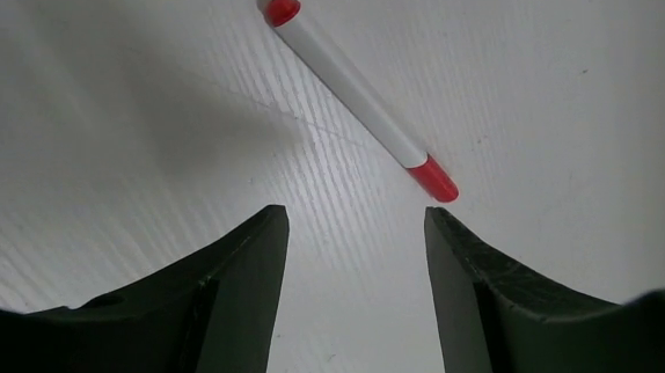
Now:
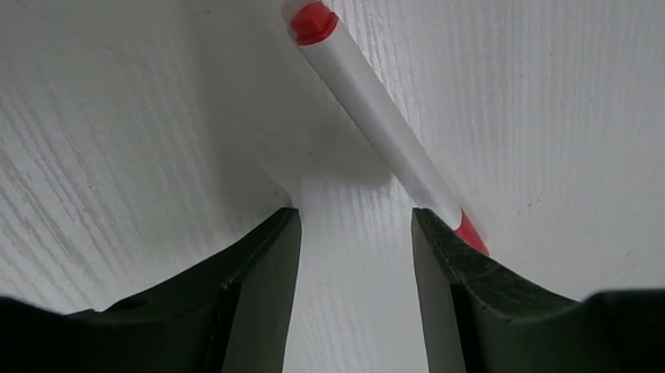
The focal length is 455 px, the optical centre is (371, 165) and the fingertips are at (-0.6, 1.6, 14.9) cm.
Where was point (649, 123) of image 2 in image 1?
[554, 59]
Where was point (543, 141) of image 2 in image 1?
[476, 85]
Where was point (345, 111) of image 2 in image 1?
[317, 77]
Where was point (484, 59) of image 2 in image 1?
[414, 24]
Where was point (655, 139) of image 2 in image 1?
[563, 72]
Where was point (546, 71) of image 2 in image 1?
[463, 27]
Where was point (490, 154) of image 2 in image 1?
[437, 101]
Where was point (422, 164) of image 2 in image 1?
[392, 117]
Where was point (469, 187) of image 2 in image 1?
[427, 131]
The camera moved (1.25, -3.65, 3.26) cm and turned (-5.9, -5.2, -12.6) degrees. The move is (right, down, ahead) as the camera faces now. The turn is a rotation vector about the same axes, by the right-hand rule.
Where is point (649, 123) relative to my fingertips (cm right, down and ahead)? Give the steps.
Match in image 1: (554, 59)
Lens distortion: small
With the camera's turn undone = (554, 59) rotated by (5.9, 5.2, 12.6) degrees = (635, 53)
Shift in y = 53 - 123 = -70 px
Pixels from centre = 53 - 165 = -112 px
Depth = (focal length * move down - pixels from centre * move ahead) / shift = (455 * (-3.65) - (-112) * 3.26) / (-70) = (-1660.75 - (-365.12)) / (-70) = -1295.63 / (-70) = 18.5 cm
Right of the camera = (x - centre x) * depth / focal length = (649 - 371) * 18.5 / 455 = 11.3 cm
Down from the camera = (y - centre y) * depth / focal length = (123 - 165) * 18.5 / 455 = -1.7 cm
From the fingertips = (right, down, depth) - fingertips = (11.3, -1.7, 18.5) - (-0.6, 1.6, 14.9) = (11.9, -3.3, 3.6) cm
Is that point where the fingertips would close? no
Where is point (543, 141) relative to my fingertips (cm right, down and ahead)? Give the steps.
Match in image 1: (476, 85)
Lens distortion: small
With the camera's turn undone = (476, 85) rotated by (5.9, 5.2, 12.6) degrees = (544, 64)
Shift in y = 64 - 141 = -77 px
Pixels from centre = 64 - 165 = -101 px
Depth = (focal length * move down - pixels from centre * move ahead) / shift = (455 * (-3.65) - (-101) * 3.26) / (-77) = (-1660.75 - (-329.26)) / (-77) = -1331.49 / (-77) = 17.3 cm
Right of the camera = (x - centre x) * depth / focal length = (543 - 371) * 17.3 / 455 = 6.5 cm
Down from the camera = (y - centre y) * depth / focal length = (141 - 165) * 17.3 / 455 = -0.9 cm
From the fingertips = (right, down, depth) - fingertips = (6.5, -0.9, 17.3) - (-0.6, 1.6, 14.9) = (7.1, -2.5, 2.4) cm
Is that point where the fingertips would close? no
